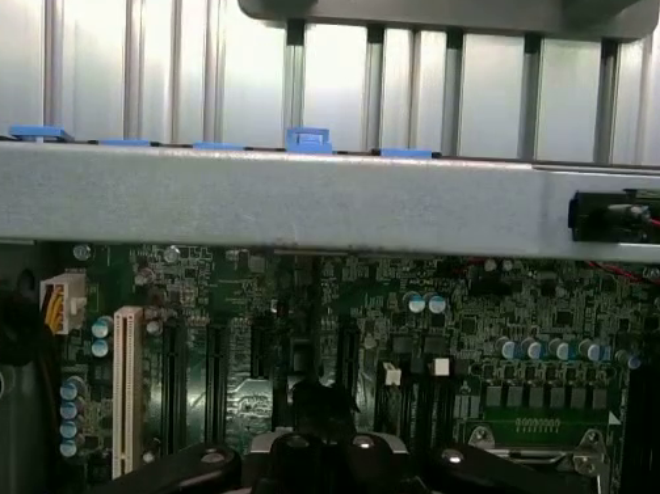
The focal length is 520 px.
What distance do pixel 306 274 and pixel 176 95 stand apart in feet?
0.355

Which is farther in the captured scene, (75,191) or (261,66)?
(261,66)

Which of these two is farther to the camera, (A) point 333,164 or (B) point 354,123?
(B) point 354,123

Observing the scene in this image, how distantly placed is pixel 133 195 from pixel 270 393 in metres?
0.176

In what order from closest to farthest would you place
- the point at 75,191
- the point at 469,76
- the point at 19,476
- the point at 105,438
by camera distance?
the point at 75,191 < the point at 19,476 < the point at 105,438 < the point at 469,76

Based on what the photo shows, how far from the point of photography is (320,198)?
9.1cm

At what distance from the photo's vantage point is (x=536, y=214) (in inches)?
3.74

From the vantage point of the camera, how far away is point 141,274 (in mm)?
235

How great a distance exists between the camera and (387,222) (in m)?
0.092

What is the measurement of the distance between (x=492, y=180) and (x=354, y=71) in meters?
0.179

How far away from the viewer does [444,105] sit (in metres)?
0.261

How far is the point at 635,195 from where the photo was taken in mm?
97

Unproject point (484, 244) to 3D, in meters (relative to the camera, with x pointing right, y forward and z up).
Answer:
(0.027, 0.094, 0.000)

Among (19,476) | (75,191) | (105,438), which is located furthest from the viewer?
(105,438)

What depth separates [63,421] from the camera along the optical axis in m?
0.231

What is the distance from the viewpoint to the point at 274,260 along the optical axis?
24.1 cm

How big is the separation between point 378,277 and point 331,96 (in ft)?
0.301

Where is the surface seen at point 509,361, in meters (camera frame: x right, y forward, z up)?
(0.086, 0.254, -0.055)

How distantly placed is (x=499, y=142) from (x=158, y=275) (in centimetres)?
18.0

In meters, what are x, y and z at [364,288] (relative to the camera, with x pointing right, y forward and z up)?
(0.016, 0.245, -0.020)

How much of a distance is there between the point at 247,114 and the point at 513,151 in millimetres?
135

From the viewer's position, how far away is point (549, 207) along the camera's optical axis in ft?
0.313

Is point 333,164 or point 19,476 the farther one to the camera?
point 19,476
